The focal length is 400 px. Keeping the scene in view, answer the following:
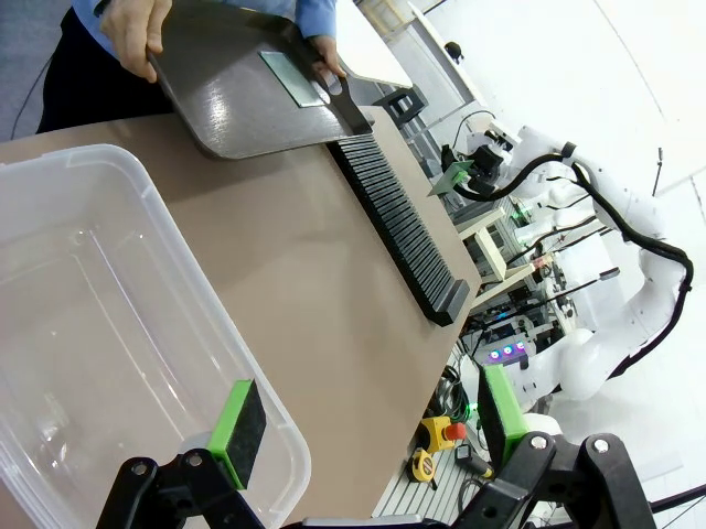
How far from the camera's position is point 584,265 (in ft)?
7.880

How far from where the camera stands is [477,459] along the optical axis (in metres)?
0.939

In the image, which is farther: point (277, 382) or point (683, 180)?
point (683, 180)

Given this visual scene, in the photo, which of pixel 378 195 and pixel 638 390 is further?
pixel 638 390

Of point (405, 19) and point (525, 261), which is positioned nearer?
point (525, 261)

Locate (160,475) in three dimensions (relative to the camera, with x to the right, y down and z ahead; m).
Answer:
(-0.054, 0.057, 0.092)

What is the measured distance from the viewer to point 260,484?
12.74 inches

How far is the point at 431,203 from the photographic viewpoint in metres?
1.076

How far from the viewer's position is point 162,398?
13.00 inches

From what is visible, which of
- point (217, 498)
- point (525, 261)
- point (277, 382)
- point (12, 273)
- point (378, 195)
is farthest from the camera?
point (525, 261)

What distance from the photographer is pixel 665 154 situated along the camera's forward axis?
3086 mm

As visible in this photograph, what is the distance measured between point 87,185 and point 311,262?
0.346m

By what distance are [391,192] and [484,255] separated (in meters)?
1.442

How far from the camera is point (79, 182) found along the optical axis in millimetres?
275

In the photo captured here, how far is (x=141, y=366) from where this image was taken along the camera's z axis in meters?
0.326

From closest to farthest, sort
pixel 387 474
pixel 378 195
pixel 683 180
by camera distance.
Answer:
pixel 387 474 → pixel 378 195 → pixel 683 180

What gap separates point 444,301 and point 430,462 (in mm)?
352

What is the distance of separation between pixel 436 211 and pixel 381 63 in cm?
64.2

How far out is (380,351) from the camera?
0.624m

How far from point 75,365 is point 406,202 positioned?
753 millimetres

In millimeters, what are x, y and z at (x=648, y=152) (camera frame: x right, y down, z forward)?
(3007, -1201, 3168)

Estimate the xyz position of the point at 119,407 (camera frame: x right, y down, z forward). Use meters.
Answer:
(-0.204, 0.119, 0.293)

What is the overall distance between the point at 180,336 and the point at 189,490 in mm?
284
